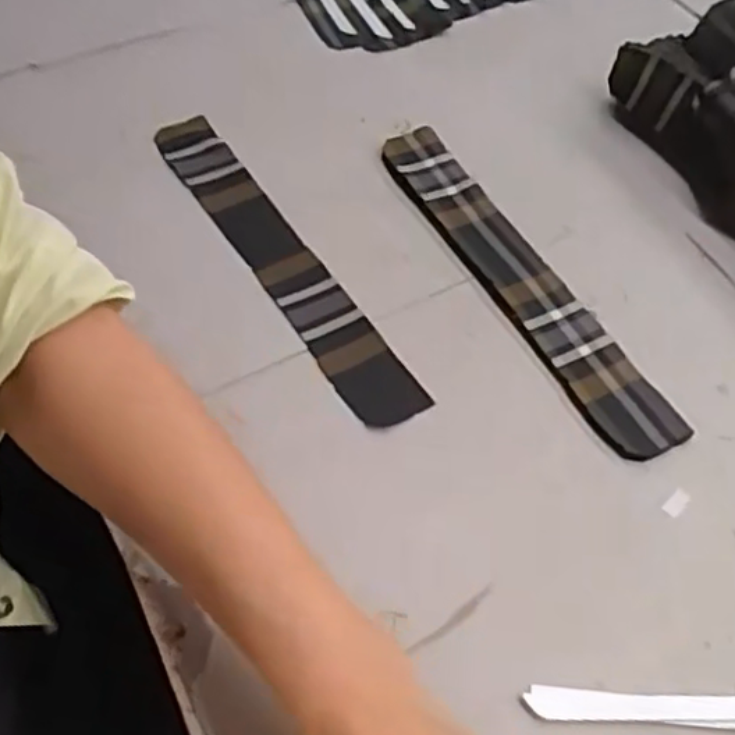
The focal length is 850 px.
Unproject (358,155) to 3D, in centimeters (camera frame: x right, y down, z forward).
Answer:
(-0.6, -14.3, 56.8)

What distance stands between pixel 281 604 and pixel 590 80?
0.459 meters

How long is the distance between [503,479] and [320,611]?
14.7cm

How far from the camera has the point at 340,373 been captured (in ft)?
1.500

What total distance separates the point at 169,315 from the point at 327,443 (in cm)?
12.1

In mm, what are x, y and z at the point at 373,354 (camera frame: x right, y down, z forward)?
(3, -7, 470)

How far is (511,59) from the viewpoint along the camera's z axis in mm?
636

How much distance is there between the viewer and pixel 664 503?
430 millimetres

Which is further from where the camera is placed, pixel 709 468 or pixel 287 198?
pixel 287 198

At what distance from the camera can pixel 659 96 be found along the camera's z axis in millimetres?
582

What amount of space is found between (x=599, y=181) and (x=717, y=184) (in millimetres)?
73

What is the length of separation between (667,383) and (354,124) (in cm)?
27.3

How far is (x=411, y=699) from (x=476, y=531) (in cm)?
11.8

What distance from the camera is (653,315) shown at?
0.498 meters

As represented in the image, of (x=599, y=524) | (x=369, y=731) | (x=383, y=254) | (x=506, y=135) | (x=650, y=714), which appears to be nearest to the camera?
(x=369, y=731)

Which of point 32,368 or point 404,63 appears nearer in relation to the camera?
point 32,368

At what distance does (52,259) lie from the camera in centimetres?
33.1

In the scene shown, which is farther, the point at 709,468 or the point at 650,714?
the point at 709,468

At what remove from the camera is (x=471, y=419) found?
446 mm

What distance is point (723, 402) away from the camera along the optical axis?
47.3cm

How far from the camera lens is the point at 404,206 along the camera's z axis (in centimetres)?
53.8

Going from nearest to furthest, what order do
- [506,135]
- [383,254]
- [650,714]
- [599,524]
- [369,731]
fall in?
[369,731]
[650,714]
[599,524]
[383,254]
[506,135]

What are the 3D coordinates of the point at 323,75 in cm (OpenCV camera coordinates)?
(-3.2, -21.2, 61.4)
